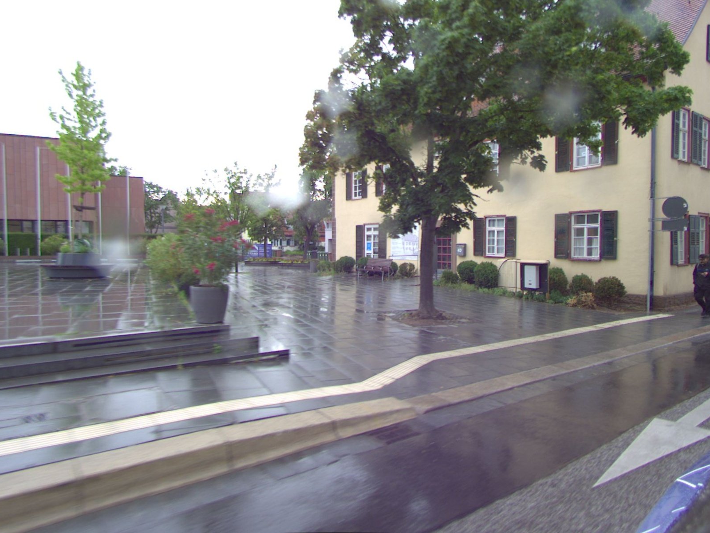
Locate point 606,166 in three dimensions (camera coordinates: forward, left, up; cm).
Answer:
(1435, -799, 308)

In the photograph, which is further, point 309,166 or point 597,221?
point 597,221

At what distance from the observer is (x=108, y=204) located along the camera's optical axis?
39.8 meters

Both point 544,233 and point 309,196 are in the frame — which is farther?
point 309,196

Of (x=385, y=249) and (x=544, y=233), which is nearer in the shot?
(x=544, y=233)

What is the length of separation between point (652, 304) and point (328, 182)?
23258 millimetres

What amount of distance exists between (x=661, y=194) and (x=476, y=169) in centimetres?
723

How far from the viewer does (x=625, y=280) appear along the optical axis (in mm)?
14029

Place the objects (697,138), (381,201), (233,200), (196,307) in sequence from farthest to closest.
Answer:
(233,200), (697,138), (381,201), (196,307)

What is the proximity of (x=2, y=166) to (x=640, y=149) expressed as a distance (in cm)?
4272

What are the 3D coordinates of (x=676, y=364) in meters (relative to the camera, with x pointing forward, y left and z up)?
(13.20, -9.29, -2.74)

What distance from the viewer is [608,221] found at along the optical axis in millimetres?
14297

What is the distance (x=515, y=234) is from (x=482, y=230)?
5.02 feet

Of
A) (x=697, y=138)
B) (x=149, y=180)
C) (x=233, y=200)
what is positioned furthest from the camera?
(x=149, y=180)

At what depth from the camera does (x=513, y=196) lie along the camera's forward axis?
17.0m

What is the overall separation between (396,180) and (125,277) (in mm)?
10090

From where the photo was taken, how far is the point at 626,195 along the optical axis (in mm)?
13936

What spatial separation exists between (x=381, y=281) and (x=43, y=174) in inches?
1301

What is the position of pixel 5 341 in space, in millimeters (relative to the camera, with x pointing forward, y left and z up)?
(5244, 4285, -882)

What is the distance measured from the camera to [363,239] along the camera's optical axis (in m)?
24.4

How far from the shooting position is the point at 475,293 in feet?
55.1

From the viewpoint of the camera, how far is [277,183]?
41311 mm

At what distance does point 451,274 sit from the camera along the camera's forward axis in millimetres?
17537
